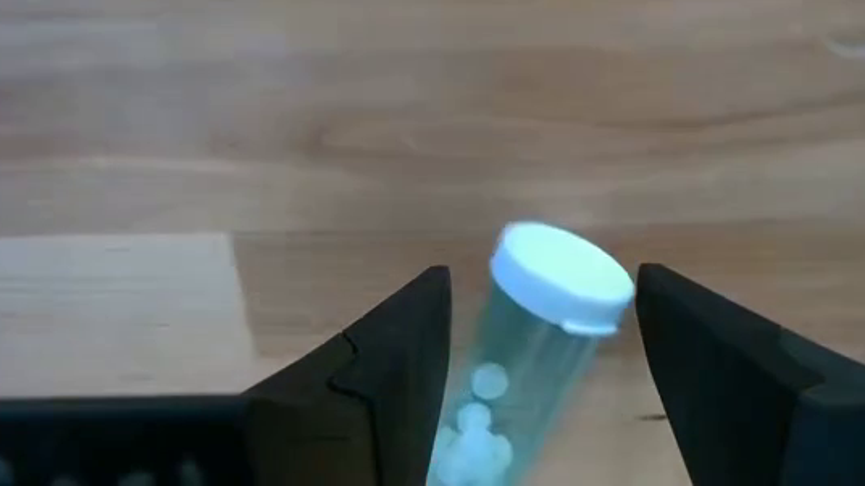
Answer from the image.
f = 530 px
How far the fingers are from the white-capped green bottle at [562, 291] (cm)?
approximately 0.5 centimetres
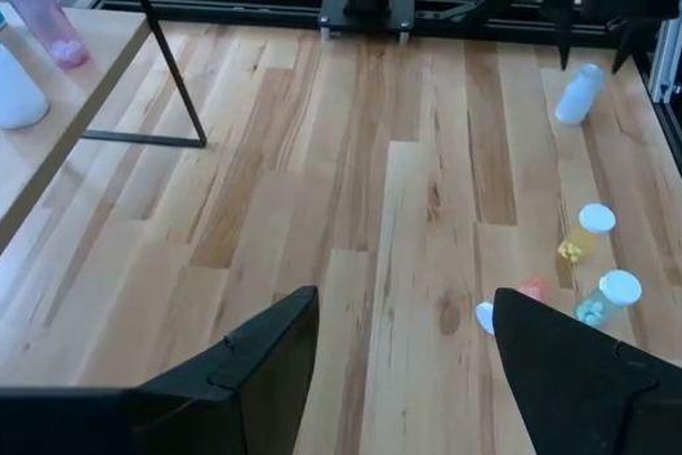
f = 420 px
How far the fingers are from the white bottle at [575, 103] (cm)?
approximately 44.3 centimetres
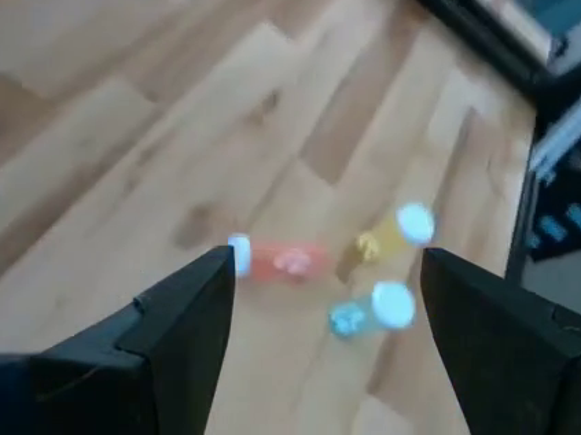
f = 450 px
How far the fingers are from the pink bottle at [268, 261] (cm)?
approximately 20.0 centimetres
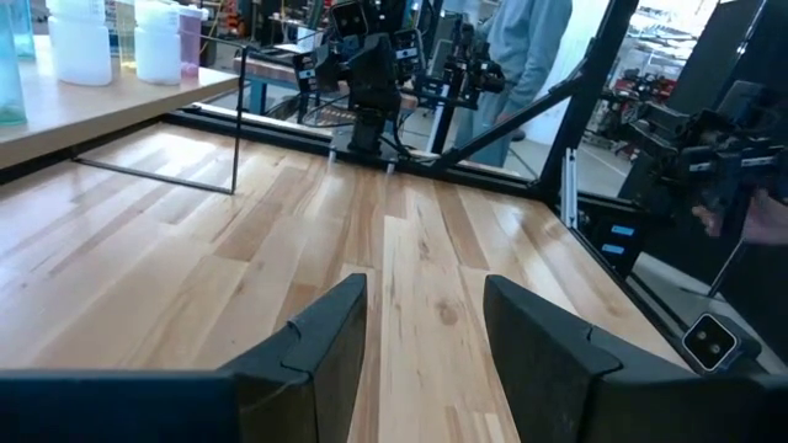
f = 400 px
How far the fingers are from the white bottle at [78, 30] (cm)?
approximately 32.3 centimetres
